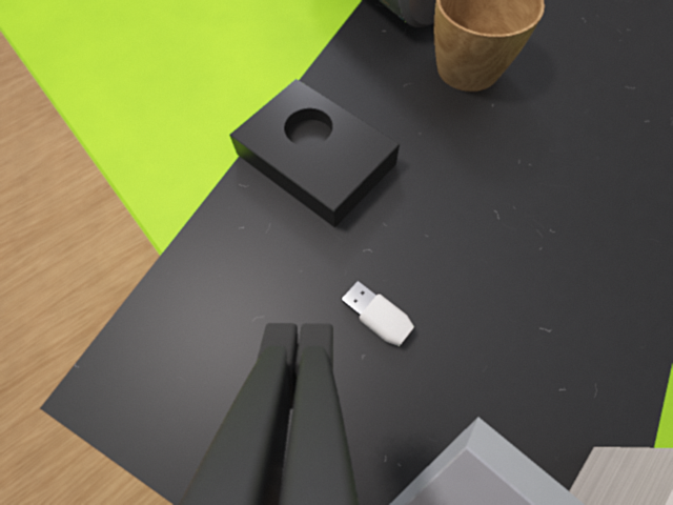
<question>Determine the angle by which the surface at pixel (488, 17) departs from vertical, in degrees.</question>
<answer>13 deg</answer>
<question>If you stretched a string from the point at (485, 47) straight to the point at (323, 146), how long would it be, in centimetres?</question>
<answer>10.1cm</answer>
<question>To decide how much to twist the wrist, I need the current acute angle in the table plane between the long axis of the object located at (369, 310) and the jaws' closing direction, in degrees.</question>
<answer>40 deg</answer>
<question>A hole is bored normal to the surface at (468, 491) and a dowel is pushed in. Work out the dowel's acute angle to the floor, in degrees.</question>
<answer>40 deg</answer>
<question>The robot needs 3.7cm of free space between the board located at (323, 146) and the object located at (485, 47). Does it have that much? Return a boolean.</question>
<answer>True</answer>
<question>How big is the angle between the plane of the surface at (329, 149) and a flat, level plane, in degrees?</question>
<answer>0 deg</answer>
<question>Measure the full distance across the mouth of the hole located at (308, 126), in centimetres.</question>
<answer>2.7cm</answer>
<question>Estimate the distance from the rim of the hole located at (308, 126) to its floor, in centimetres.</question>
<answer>0.9cm</answer>
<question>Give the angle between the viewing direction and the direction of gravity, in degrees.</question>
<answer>25 deg</answer>
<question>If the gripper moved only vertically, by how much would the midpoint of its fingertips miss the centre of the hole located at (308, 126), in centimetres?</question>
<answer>13.4cm</answer>
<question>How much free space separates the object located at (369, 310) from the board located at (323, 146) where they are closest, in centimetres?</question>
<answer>3.4cm</answer>
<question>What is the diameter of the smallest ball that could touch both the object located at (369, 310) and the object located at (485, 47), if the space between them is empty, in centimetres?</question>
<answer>14.0cm</answer>
